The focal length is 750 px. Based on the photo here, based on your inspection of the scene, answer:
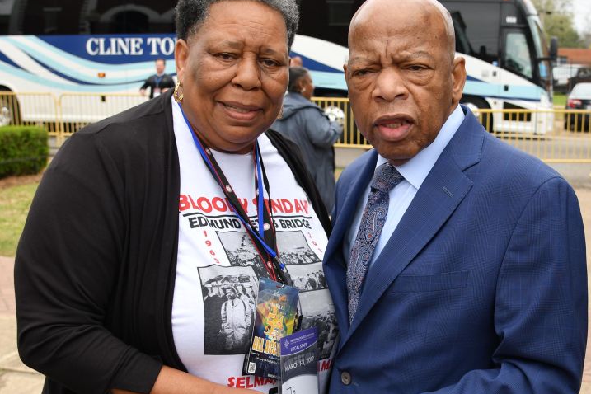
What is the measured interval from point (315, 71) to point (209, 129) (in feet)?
50.5

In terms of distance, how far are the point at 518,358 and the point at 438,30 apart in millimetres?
728

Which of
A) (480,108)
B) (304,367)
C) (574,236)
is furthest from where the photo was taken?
(480,108)

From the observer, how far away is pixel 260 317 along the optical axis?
1743 mm

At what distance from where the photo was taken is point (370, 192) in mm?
1870

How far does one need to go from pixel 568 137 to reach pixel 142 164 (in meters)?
15.0

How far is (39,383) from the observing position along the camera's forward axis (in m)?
4.41

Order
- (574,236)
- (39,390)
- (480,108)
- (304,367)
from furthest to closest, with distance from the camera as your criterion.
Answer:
1. (480,108)
2. (39,390)
3. (304,367)
4. (574,236)

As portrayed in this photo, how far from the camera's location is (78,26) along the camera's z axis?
18806 millimetres

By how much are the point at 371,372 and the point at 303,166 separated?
31.5 inches

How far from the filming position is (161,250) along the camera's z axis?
1.72m

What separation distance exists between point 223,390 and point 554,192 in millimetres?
840

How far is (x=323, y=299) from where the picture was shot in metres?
1.94

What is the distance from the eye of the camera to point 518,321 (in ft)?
4.89

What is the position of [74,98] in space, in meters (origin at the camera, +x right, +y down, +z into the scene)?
(-5.43, -2.42, 18.63)

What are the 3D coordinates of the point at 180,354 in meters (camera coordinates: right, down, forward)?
(-0.27, 0.36, 1.73)

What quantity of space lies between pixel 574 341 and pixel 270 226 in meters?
0.80

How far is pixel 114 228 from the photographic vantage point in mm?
1685

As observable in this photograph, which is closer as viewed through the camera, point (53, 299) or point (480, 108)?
point (53, 299)

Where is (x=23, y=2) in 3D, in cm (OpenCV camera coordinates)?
(-686, -489, 1920)

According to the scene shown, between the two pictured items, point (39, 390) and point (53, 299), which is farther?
point (39, 390)

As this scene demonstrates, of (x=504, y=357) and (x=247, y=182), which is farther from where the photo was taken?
(x=247, y=182)

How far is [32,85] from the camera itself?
1964cm
